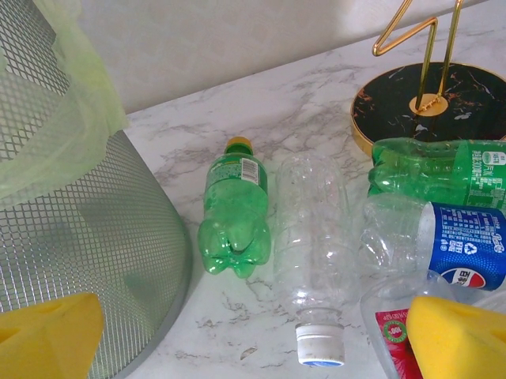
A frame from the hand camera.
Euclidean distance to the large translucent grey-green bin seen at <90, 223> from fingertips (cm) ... 13.2
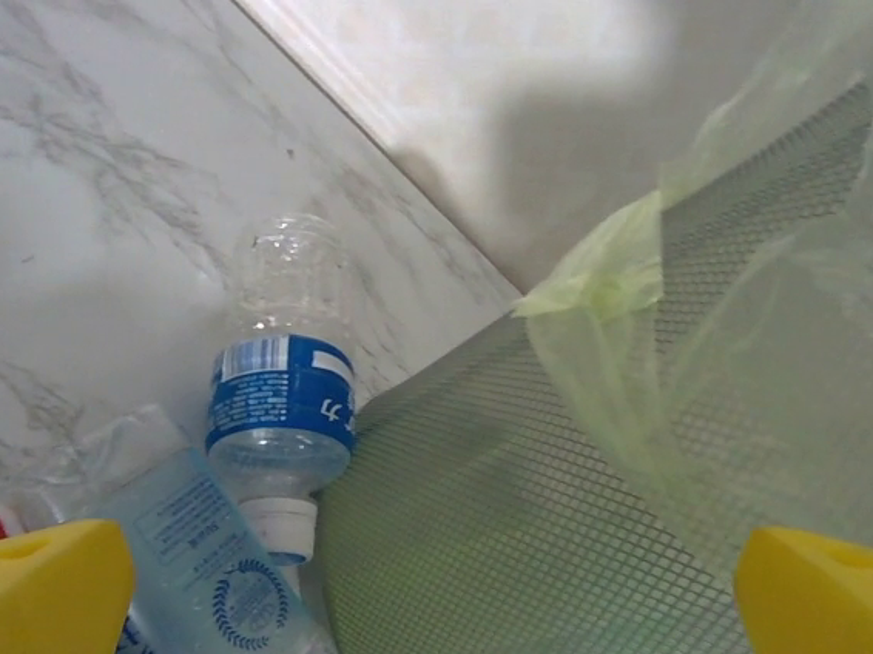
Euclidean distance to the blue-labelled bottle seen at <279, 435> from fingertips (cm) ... 15.5
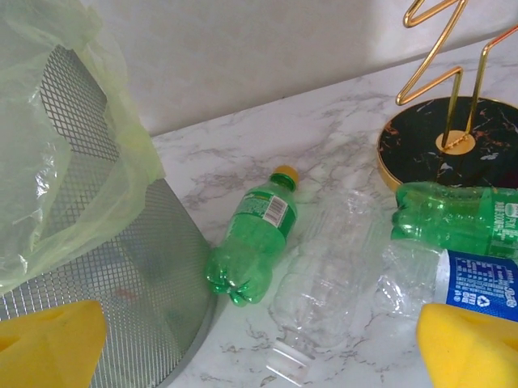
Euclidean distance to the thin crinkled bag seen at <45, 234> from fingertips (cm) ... 10.2
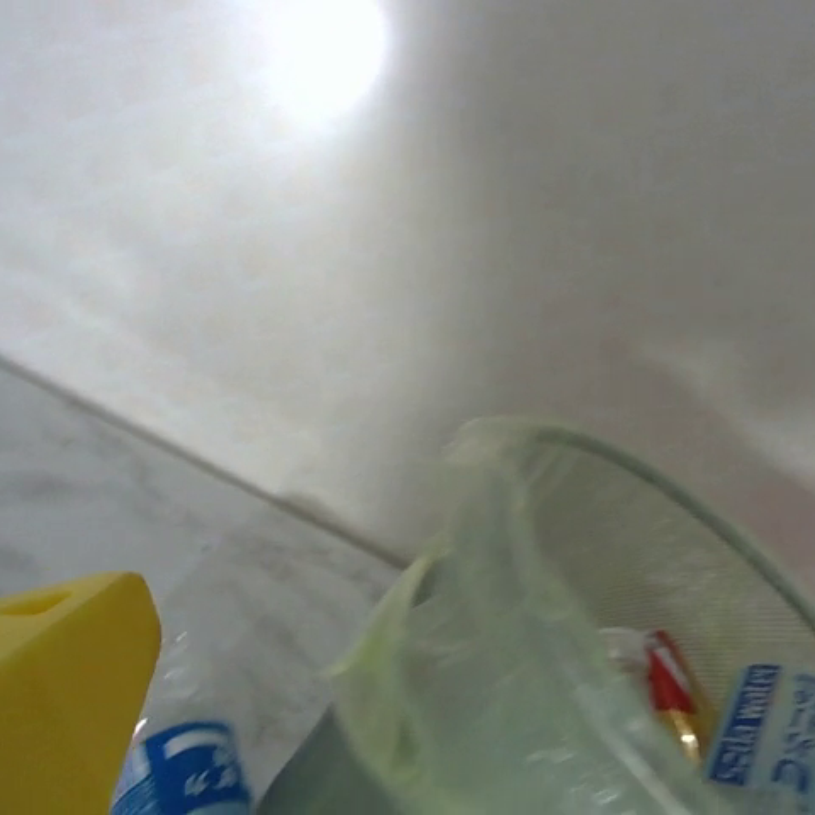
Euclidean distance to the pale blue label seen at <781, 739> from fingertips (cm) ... 27.6
